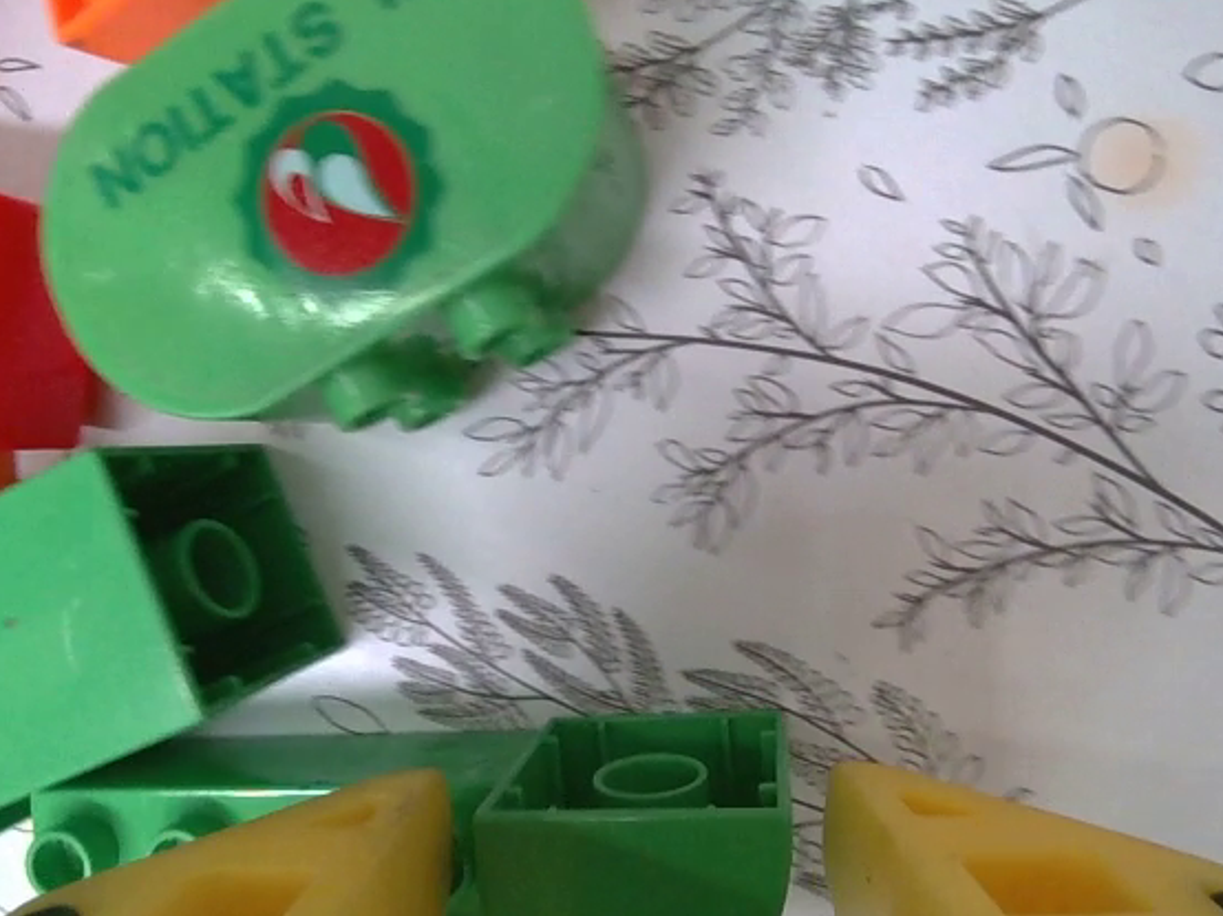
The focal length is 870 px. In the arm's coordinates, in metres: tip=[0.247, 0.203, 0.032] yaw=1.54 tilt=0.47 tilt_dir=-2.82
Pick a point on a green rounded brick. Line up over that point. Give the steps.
Green rounded brick: pixel (623, 822)
Where the gripper would land: (640, 806)
Offset right in the picture ≈ 0.001 m
Offset up in the picture ≈ 0.003 m
Picture right, in the arm's axes = (cos(yaw), sin(yaw)) = (cos(1.54), sin(1.54)) = (0.031, 1.000)
Picture up, in the arm's axes = (-sin(yaw), cos(yaw)) = (-1.000, 0.031)
Move = offset right × picture right + offset up × picture up = 0.001 × (0.031, 1.000) + 0.003 × (-1.000, 0.031) = (-0.003, 0.001) m
New position = tip + move = (0.247, 0.203) + (-0.003, 0.001) = (0.244, 0.204) m
Length of the move = √((-0.003)² + 0.001²) = 0.003 m
Lined up before moving (within 0.02 m)? 0.003 < 0.02, so yes
